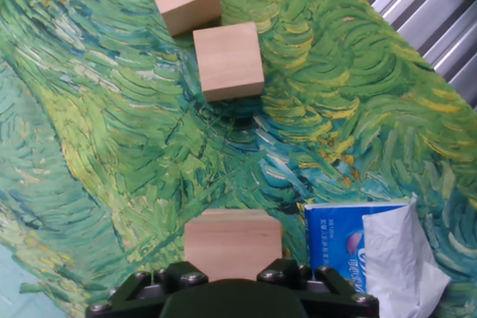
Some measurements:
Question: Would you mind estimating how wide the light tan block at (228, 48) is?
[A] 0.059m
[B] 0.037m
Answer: A

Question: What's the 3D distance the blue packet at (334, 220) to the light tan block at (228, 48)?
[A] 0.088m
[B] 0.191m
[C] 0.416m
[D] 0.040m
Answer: B

